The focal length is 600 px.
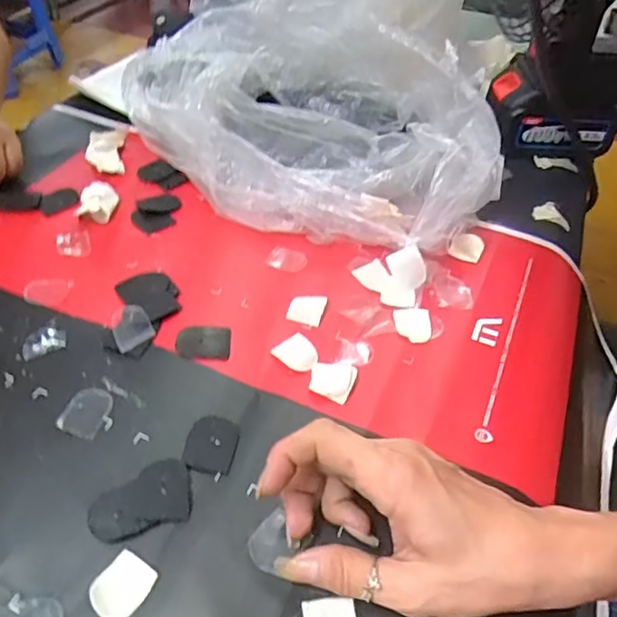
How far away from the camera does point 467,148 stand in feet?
1.56

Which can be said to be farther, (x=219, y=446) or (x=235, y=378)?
(x=235, y=378)

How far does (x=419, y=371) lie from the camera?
1.244 feet

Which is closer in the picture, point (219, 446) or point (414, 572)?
point (414, 572)

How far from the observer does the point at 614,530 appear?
0.27 metres

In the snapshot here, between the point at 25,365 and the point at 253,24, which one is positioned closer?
the point at 25,365

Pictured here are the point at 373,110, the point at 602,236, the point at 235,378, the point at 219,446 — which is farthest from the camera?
the point at 602,236

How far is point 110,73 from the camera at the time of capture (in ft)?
2.02

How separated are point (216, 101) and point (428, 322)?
242 mm

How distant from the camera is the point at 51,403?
346 millimetres

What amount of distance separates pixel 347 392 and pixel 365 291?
9.0 centimetres

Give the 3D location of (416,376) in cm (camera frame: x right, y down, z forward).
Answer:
(6.8, 4.3, 37.7)

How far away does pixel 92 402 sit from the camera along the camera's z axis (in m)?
0.34

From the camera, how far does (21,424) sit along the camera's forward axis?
334 millimetres

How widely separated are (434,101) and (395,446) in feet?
1.10

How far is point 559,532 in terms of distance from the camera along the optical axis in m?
0.26

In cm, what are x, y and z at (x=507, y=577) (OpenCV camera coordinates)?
(8.2, 11.1, 24.5)

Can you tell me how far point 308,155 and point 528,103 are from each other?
8.32 inches

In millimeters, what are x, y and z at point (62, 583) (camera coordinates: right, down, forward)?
(-113, 127, 276)

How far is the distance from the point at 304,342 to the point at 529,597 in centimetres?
19.5

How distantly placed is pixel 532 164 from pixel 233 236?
301 millimetres

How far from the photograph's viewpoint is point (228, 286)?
42.2cm

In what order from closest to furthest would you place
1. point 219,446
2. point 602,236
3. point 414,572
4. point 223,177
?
point 414,572
point 219,446
point 223,177
point 602,236
